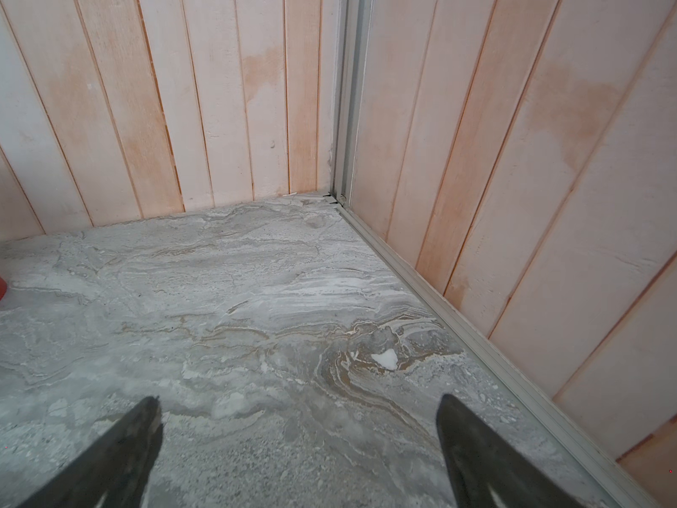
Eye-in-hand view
For this photo, is the point at (312, 50) or the point at (56, 62) closer to the camera?
The point at (56, 62).

what depth is the point at (329, 183) at
551 mm.

Would the point at (470, 62) be farther from the viewpoint than the point at (327, 357)? Yes or no?
Yes.

How far does the point at (541, 249) lie from the point of view of this shot?
278 mm.

Find the distance between the point at (541, 249) and the point at (470, 62).
180 mm.

